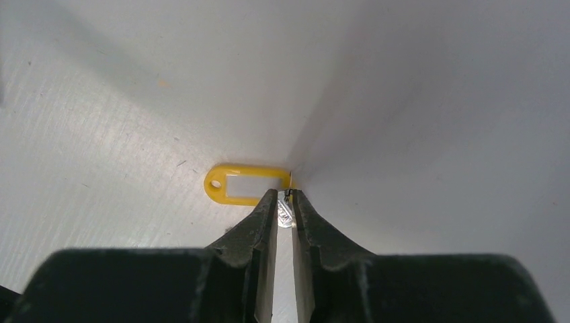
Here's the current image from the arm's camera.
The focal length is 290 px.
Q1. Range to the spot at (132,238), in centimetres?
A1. It's roughly 16.6 centimetres from the lens.

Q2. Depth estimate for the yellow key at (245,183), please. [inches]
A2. The camera is 6.2 inches from the yellow key at (245,183).

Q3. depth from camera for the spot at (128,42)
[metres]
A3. That's 0.135 metres.

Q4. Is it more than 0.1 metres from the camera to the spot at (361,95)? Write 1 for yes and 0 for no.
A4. 1

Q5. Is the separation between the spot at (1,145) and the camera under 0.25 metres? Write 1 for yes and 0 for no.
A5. 1

